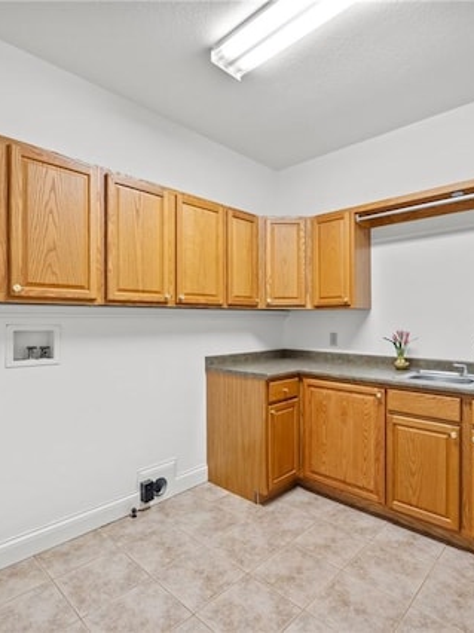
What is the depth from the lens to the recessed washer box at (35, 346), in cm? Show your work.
Edge pixels: (5, 346), (59, 346)
Actual size across the line of sight ≈ 31.1 cm
Size in the image = 59 - 5 = 54 px
Focal length ≈ 380 px
Depth = focal length * actual size / size in the image = 380 * 31.1 / 54 = 218.9 cm
